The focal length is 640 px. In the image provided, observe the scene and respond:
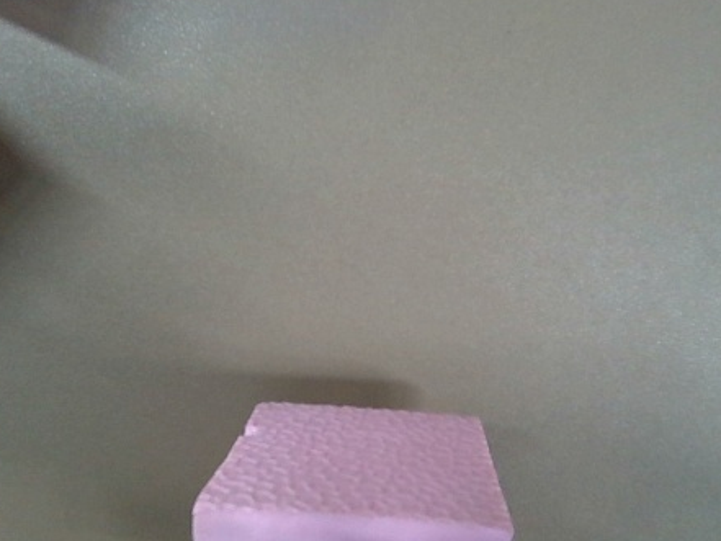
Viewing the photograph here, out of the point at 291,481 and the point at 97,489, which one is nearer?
the point at 291,481

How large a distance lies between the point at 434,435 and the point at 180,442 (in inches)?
3.56

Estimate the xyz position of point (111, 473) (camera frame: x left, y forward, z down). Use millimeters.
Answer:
(79, 200, 64)

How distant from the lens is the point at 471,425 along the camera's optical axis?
0.157 metres

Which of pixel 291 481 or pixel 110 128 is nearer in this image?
pixel 291 481

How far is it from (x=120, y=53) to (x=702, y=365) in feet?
0.663

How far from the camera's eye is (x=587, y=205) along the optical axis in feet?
0.635

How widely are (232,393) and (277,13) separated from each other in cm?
11.3

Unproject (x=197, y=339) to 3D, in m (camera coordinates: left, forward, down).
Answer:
(0.050, 0.197, 0.021)

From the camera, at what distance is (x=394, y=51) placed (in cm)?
19.0

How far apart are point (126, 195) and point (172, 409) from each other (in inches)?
2.61

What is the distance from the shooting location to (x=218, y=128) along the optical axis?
0.192 metres

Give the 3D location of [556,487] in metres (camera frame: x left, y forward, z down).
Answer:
(-0.065, 0.201, 0.072)

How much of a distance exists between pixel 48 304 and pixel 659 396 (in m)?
0.194

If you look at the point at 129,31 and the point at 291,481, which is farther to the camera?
the point at 129,31

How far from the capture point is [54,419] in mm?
199

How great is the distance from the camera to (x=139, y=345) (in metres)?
0.197

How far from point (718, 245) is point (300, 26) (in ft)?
0.474

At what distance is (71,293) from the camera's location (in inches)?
7.69

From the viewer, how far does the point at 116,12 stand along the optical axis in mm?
189

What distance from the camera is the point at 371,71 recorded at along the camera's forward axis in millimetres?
190
